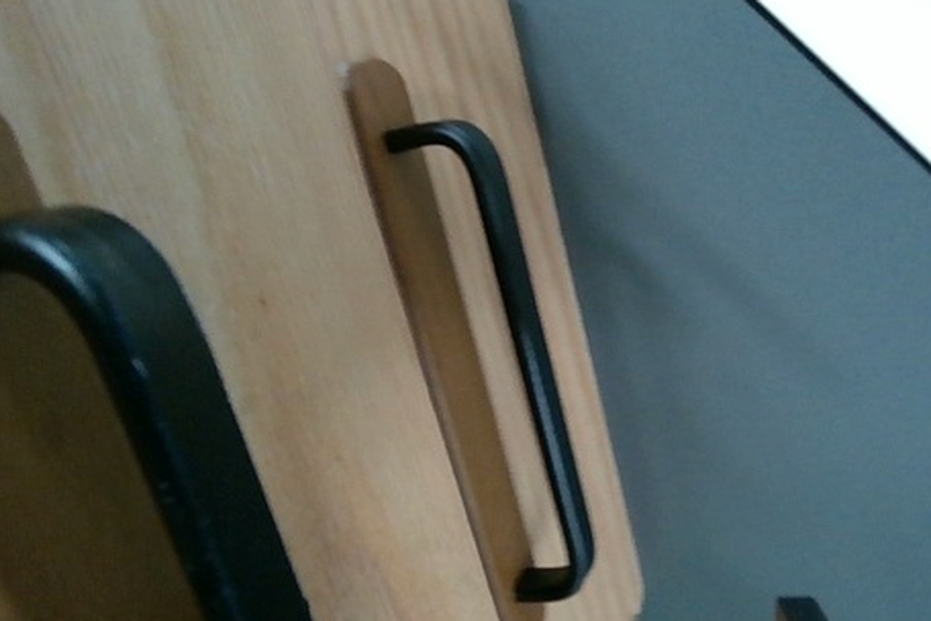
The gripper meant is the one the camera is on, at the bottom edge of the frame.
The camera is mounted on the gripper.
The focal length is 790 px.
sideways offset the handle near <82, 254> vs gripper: Left by 6.0 centimeters.
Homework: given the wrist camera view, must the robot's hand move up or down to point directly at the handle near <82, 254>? Up.
